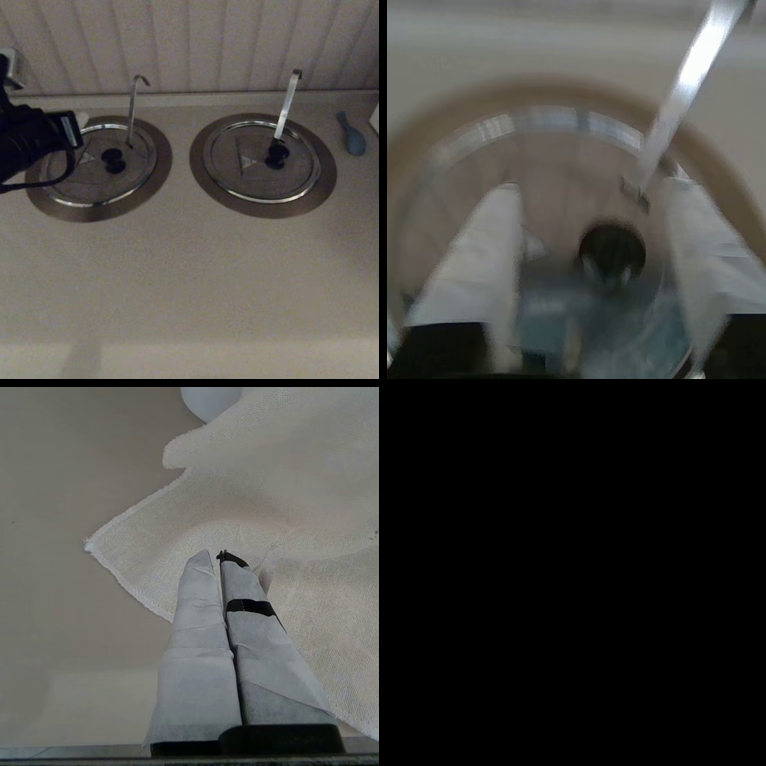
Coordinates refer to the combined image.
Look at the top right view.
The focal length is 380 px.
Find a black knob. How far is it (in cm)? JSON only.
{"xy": [612, 252], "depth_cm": 24.5}
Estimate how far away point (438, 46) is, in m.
0.35
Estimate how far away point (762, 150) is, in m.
0.34
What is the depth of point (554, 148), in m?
0.31
